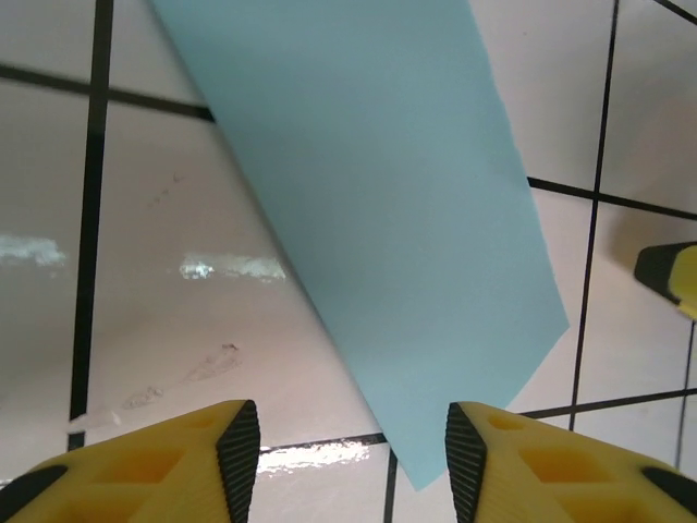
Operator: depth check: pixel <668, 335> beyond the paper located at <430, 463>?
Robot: Yes.
